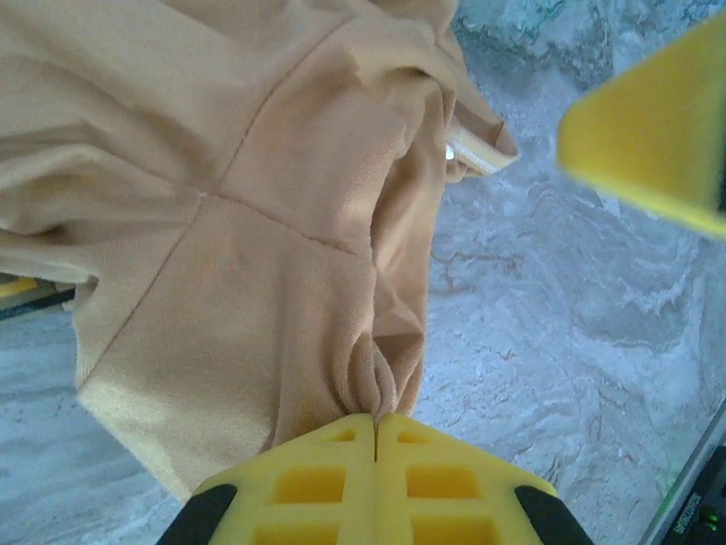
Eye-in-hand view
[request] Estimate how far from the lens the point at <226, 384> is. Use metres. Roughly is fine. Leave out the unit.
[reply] 0.10
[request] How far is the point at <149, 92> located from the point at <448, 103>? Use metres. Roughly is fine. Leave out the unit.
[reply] 0.09
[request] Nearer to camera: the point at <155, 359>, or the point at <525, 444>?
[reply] point at <155, 359>
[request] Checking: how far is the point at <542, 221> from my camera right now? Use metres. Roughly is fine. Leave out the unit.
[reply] 0.26
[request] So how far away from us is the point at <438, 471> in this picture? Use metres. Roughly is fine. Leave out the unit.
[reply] 0.07
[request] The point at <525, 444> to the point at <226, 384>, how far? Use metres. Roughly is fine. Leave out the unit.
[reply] 0.18
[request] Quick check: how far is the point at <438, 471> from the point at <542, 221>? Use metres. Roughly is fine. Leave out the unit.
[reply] 0.22
